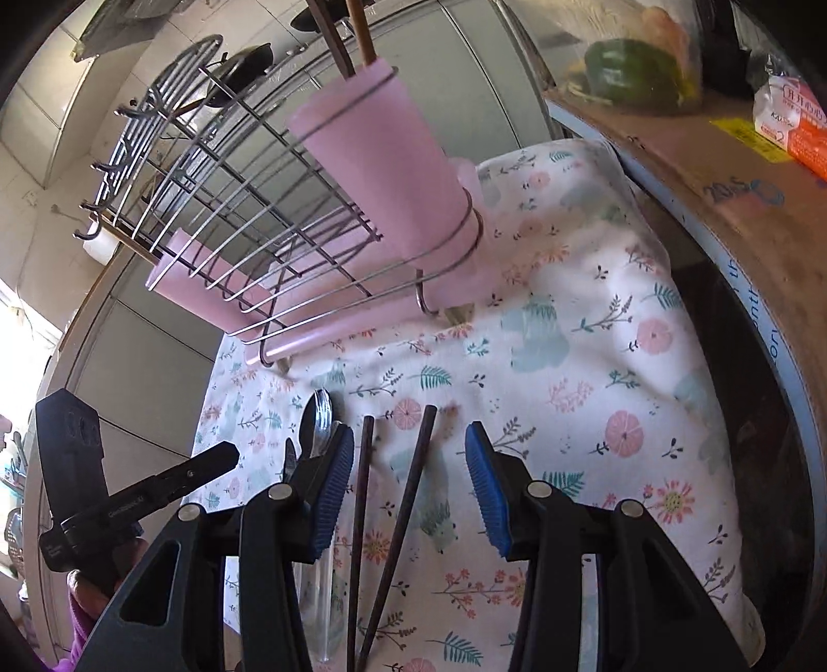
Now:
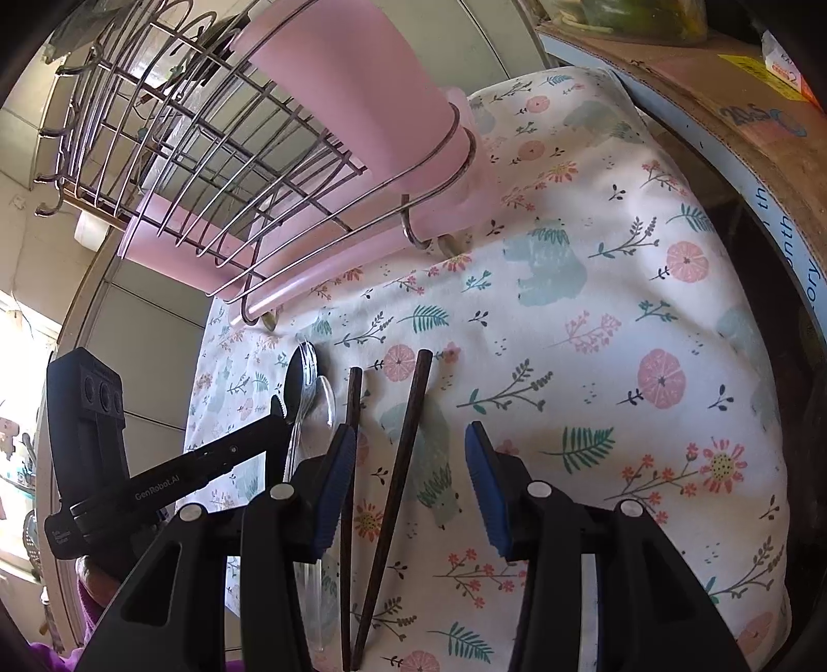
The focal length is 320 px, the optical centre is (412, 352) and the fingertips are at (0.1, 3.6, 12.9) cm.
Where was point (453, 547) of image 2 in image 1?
[449, 568]
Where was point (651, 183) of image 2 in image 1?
[631, 265]
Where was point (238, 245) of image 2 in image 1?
[264, 296]
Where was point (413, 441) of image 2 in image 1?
[418, 479]
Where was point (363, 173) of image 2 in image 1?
[380, 241]
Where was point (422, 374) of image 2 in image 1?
[427, 425]
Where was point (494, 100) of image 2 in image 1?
[501, 173]
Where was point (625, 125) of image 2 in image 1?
[615, 207]
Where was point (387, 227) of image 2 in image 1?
[402, 296]
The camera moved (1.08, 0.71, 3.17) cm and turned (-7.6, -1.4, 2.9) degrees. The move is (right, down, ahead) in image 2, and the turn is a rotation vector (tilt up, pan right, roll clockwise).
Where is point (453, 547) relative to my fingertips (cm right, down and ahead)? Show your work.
Match in image 1: (449, 568)
Lens distortion: too large to triangulate
Depth by eye ≈ 12.3 cm
Right of the camera ≈ 1.8 cm
Down from the camera ≈ 8.7 cm
From the fingertips = (right, down, depth) - fingertips = (1.8, 8.7, 12.3) - (0.1, 3.6, 12.9) = (1.7, 5.1, -0.6) cm
Between the fingers? no
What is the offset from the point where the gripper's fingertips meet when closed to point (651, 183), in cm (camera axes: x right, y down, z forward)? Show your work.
Match in image 1: (631, 265)
Lens distortion: too large to triangulate
Depth by eye ≈ 11.3 cm
Right of the camera ≈ 12.4 cm
Down from the camera ≈ -8.7 cm
From the fingertips = (right, down, depth) - fingertips = (12.4, -8.7, 11.3) - (0.1, 3.6, 12.9) = (12.3, -12.3, -1.6) cm
Between the fingers? no
